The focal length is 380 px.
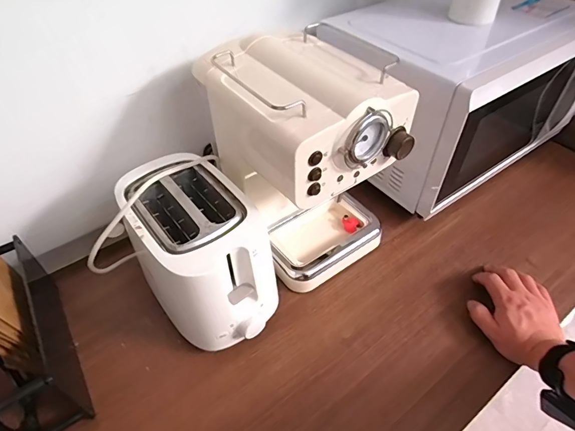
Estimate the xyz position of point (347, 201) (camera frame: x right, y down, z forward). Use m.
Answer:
(0.108, -0.025, 0.677)

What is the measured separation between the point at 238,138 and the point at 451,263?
1.343 feet

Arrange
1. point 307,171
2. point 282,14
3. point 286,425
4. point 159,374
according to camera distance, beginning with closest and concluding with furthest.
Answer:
point 307,171 < point 286,425 < point 159,374 < point 282,14

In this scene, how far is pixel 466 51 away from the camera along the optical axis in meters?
0.665

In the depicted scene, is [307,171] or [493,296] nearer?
[307,171]

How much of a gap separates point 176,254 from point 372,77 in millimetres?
319

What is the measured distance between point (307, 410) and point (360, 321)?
14.6cm

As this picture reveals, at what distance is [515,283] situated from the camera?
54.5 centimetres

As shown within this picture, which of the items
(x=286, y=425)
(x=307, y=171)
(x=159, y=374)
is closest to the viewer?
(x=307, y=171)

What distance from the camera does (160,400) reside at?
0.492m

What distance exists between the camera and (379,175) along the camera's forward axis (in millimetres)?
694

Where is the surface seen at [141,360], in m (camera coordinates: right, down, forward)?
(-0.202, 0.201, 0.523)

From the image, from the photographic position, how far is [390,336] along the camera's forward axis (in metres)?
0.540

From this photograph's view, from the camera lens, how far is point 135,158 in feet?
2.080

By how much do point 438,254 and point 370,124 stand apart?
0.318 metres

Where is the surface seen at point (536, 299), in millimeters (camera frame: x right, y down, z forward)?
(348, 118, 527)

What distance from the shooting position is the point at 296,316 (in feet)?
1.838

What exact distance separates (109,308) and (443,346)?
491mm

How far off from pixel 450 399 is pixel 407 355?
0.231 ft

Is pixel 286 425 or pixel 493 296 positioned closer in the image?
pixel 286 425

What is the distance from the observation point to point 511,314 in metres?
0.506

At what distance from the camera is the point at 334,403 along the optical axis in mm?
475

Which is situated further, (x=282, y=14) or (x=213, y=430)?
(x=282, y=14)
